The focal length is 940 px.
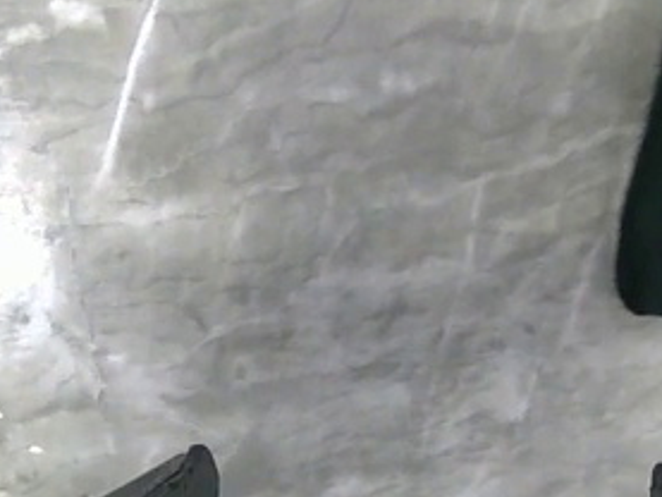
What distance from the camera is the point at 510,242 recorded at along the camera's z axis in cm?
20.4

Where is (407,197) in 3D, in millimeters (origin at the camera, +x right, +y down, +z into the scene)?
(16, -10, 198)

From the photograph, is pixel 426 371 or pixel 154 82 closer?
pixel 154 82

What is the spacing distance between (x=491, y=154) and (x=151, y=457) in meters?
0.097

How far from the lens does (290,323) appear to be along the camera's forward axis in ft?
0.662

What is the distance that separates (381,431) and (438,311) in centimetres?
3.1

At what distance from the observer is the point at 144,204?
19.1cm

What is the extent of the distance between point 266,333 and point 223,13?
0.209 feet

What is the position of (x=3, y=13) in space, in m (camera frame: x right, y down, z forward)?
(-0.056, -0.040, 0.179)

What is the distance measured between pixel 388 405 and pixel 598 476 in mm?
59

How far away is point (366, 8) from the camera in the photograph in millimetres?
187

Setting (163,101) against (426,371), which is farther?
(426,371)

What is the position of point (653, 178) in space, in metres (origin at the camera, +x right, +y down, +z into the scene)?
(0.071, -0.016, 0.203)

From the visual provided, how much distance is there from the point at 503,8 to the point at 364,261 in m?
0.058

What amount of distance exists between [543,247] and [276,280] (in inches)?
2.32

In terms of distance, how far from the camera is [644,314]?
213 millimetres

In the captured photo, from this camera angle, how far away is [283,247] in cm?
19.7

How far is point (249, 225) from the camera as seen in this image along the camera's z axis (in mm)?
195

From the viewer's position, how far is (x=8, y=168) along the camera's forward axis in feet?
0.610

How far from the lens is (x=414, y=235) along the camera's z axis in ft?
0.658
